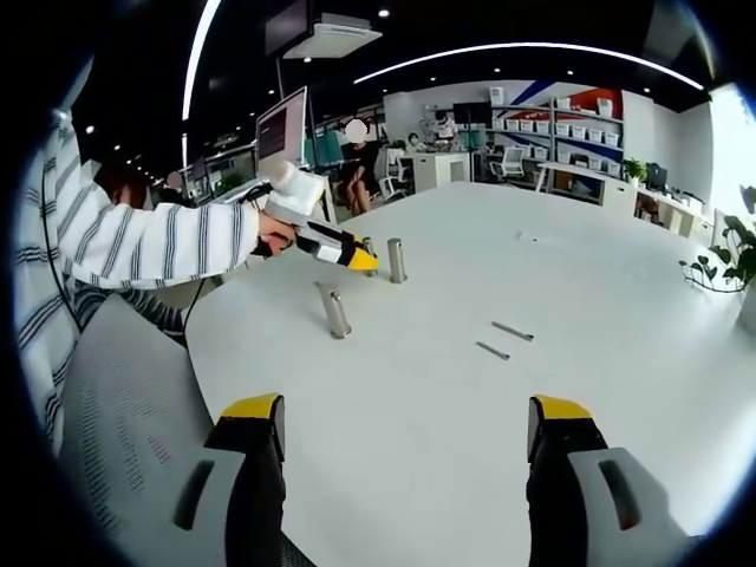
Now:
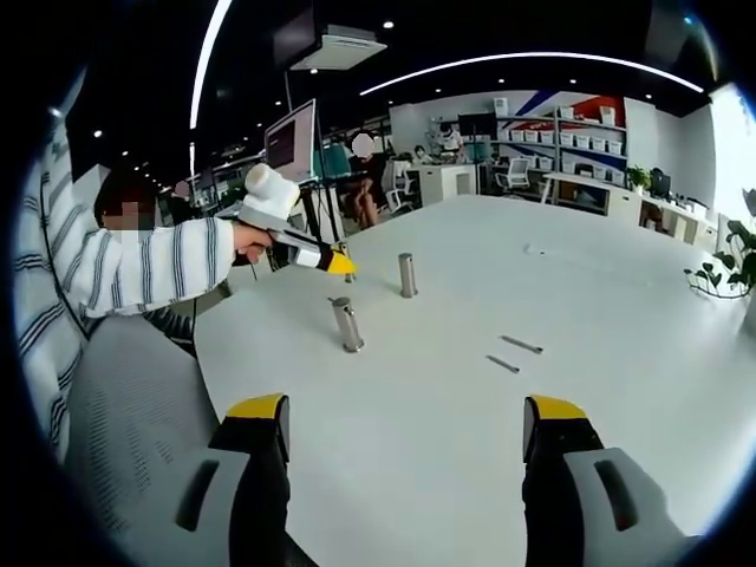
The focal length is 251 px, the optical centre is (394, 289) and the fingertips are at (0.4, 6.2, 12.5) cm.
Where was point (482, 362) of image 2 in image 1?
[472, 349]
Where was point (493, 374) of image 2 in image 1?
[483, 362]
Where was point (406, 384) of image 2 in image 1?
[395, 371]
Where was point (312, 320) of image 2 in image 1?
[301, 307]
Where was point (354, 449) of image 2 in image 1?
[344, 440]
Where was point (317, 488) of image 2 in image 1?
[308, 482]
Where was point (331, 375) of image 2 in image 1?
[320, 363]
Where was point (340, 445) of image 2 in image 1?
[330, 436]
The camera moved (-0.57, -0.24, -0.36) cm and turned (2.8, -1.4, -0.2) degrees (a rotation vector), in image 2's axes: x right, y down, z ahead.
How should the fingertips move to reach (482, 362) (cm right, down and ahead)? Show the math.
Same point in image 1: (472, 349)
Lens distortion: small
Corrected for the turn = (472, 349) rotated by (-2.8, 1.4, 0.2) degrees = (480, 363)
Parallax in x = 480 - 482 = -2 px, too small to triangulate
Depth by eye ≈ 24.7 cm
Right of the camera ≈ 9.4 cm
Down from the camera ≈ 7.7 cm
From the fingertips = (right, down, depth) - fingertips = (9.4, 7.7, 24.7) - (0.4, 6.2, 12.5) = (9.0, 1.5, 12.2) cm
Would the fingertips close on that exact spot? no
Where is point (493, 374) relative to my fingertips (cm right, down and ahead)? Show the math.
Same point in image 1: (483, 362)
Lens distortion: small
Corrected for the turn = (483, 362) rotated by (-2.8, 1.4, 0.2) degrees = (491, 377)
Parallax in y = 377 - 374 = 3 px, too small to triangulate
Depth by eye ≈ 22.9 cm
Right of the camera ≈ 10.0 cm
Down from the camera ≈ 8.6 cm
From the fingertips = (right, down, depth) - fingertips = (10.0, 8.6, 22.9) - (0.4, 6.2, 12.5) = (9.6, 2.4, 10.4) cm
Would the fingertips close on that exact spot? no
